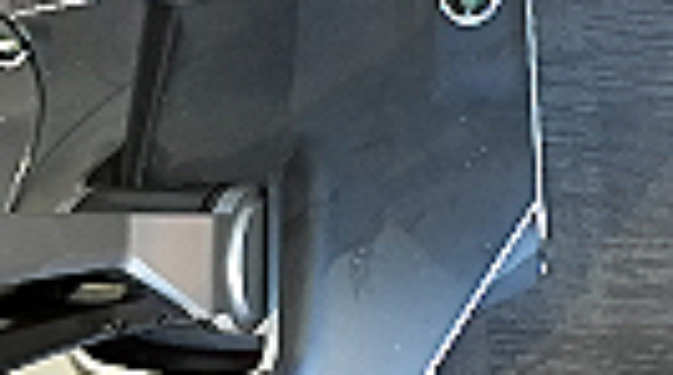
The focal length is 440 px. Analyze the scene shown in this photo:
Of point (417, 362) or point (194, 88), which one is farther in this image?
point (194, 88)

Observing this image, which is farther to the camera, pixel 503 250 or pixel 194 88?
pixel 194 88

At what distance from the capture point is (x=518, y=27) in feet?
1.288

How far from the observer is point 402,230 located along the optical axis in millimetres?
387

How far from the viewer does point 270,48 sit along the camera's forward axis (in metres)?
0.497

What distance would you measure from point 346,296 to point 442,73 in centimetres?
21.9

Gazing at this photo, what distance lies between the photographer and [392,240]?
1.275ft

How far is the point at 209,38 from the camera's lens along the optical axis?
523mm

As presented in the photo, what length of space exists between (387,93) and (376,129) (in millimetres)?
36

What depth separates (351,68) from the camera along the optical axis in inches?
16.86

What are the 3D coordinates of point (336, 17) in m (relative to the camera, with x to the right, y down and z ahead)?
(0.000, -0.171, 0.442)

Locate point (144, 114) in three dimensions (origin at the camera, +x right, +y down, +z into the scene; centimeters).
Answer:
(-21.8, -8.4, 50.3)

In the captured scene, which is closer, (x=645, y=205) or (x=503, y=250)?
(x=503, y=250)

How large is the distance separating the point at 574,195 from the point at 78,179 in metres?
0.640

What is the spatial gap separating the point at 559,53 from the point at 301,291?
1.718 ft

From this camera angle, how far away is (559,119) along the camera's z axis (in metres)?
0.638

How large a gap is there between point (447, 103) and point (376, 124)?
66 mm

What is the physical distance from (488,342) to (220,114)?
1.626 ft

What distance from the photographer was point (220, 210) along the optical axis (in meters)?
0.352

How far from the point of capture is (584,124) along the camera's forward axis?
62.9 cm

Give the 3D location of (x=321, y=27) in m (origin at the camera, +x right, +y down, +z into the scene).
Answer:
(-0.015, -0.162, 0.445)
